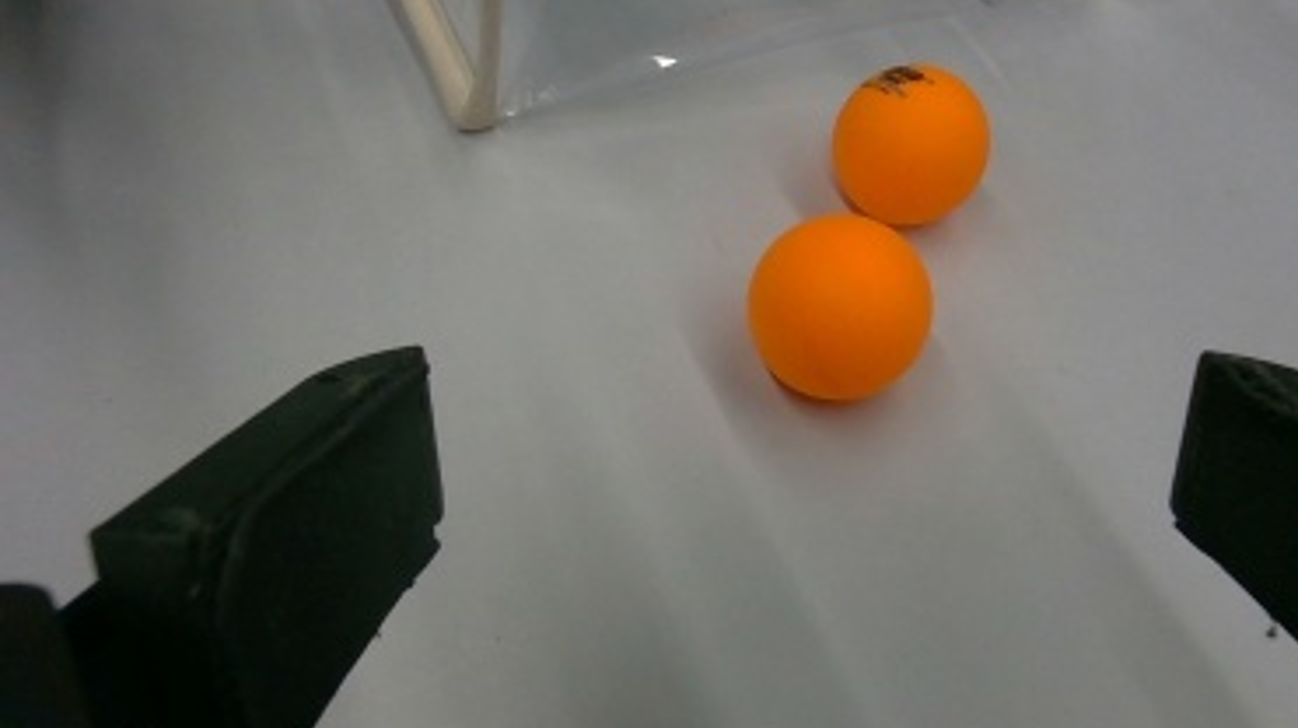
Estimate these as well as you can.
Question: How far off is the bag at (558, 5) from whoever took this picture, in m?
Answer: 0.237 metres

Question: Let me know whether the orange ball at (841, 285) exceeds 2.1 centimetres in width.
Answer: Yes

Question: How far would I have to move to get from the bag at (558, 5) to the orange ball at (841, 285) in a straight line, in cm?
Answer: 14.7 centimetres

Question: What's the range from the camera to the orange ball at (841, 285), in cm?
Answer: 15.1 centimetres

